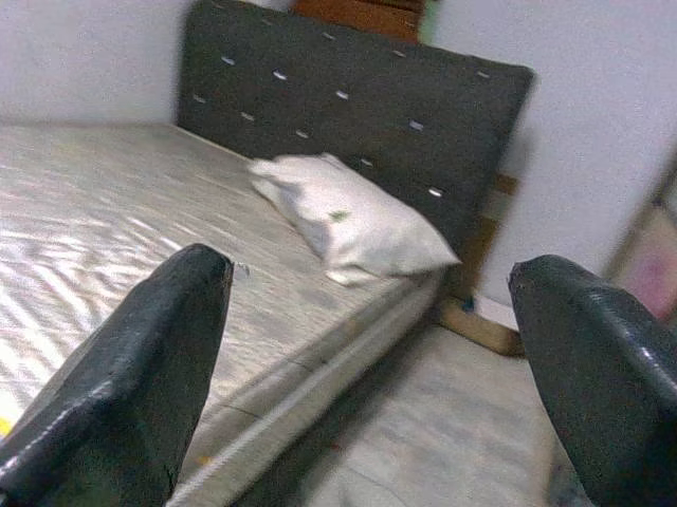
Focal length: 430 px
(1) How far does pixel (540,307) lie from the point of view of this shot (inches)? Reply in plain English.
Solution: From the viewpoint of this photo, pixel (540,307) is 3.6 inches away.
(2) How far does pixel (392,231) lie from the point of view of this shot (inches)? Reply in plain English.
Solution: From the viewpoint of this photo, pixel (392,231) is 40.5 inches away.
(3) How far does pixel (218,305) lie from the point of view of this shot (inches)? Reply in plain English.
Solution: From the viewpoint of this photo, pixel (218,305) is 3.7 inches away.
(4) How far does pixel (590,325) lie from the point of view of this shot (inches)? Reply in plain English.
Solution: From the viewpoint of this photo, pixel (590,325) is 2.9 inches away.
